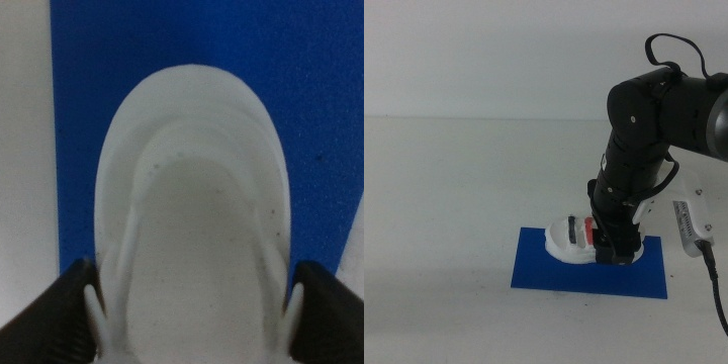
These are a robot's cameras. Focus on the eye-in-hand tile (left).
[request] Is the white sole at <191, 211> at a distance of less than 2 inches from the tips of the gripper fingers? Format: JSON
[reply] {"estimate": true}
